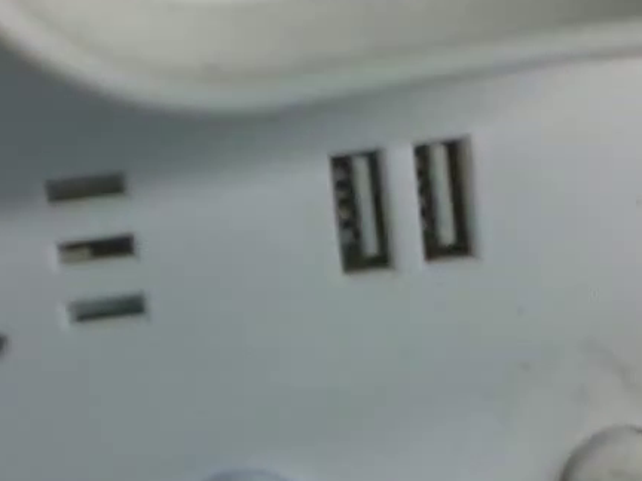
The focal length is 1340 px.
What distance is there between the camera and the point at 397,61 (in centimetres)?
8.1

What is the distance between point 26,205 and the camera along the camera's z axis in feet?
0.43

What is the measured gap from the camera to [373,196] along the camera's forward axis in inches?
5.37

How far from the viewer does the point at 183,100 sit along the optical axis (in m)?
0.08

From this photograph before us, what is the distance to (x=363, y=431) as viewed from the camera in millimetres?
142

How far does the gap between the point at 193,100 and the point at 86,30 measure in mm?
15

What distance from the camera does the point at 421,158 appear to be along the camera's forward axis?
0.14 meters

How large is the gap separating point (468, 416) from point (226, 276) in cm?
3.0

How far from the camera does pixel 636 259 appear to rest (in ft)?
0.47

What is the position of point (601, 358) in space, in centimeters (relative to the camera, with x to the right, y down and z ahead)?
(3.0, 1.3, 14.3)

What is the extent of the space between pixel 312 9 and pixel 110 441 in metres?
0.05

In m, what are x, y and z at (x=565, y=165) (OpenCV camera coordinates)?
(0.025, -0.008, 0.138)

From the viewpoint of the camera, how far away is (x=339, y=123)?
0.441 feet

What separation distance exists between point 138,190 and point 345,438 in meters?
0.03

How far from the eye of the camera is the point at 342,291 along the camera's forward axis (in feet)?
0.45

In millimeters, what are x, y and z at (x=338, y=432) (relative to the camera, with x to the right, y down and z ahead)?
(2, 21, 142)
